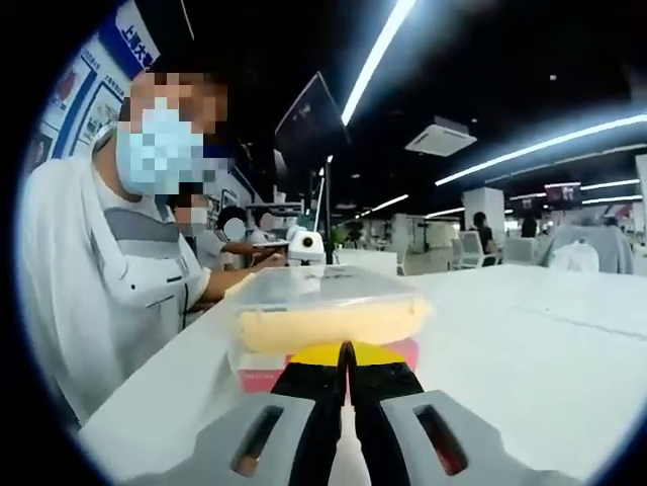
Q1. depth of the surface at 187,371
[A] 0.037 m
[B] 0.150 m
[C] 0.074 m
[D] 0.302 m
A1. B

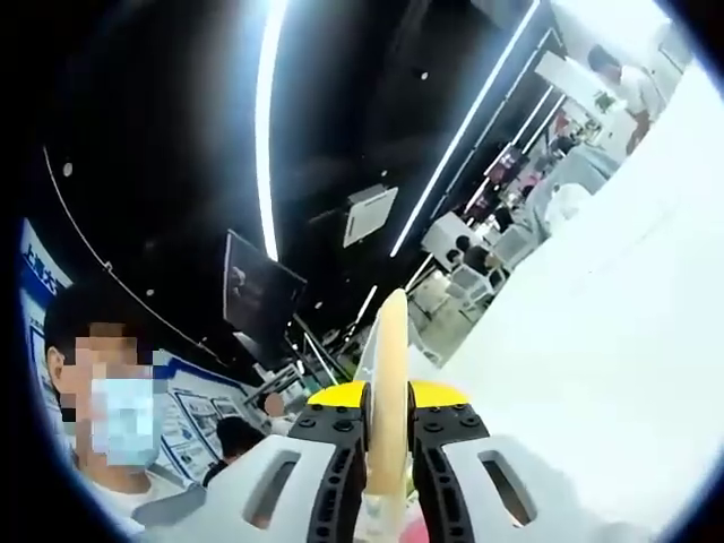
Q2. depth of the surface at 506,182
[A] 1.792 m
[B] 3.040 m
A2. B

